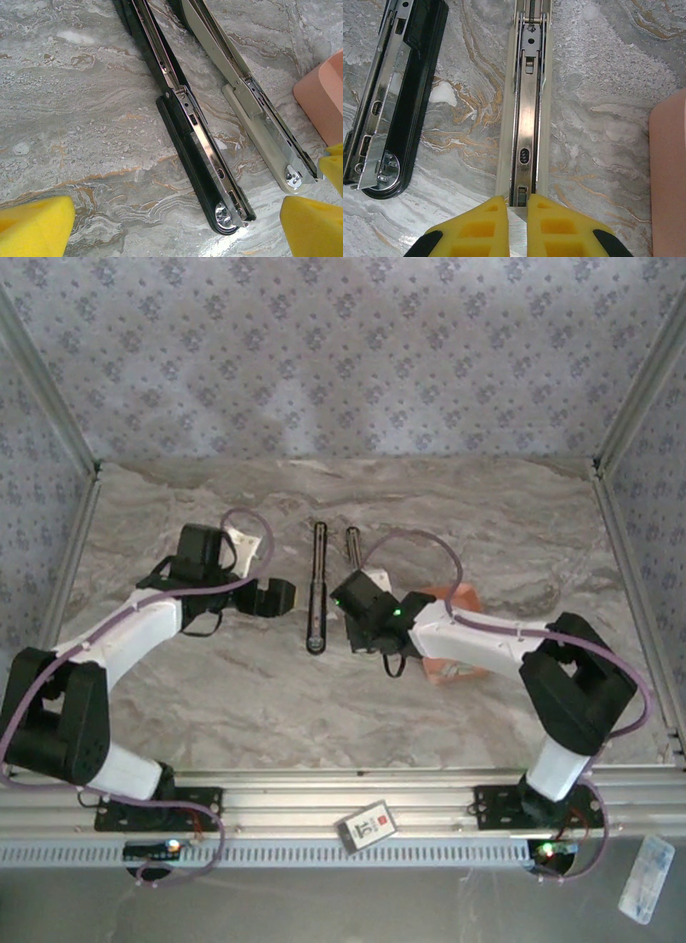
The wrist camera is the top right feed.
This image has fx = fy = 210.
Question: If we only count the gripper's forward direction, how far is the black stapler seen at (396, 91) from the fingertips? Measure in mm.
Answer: Roughly 65mm.

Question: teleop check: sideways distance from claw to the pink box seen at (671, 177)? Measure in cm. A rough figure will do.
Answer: Right 9cm.

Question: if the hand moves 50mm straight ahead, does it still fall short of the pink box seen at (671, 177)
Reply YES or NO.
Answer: NO.

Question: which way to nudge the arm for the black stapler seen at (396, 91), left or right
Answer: Left.

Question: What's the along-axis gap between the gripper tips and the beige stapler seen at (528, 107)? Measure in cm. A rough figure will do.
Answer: Roughly 5cm.

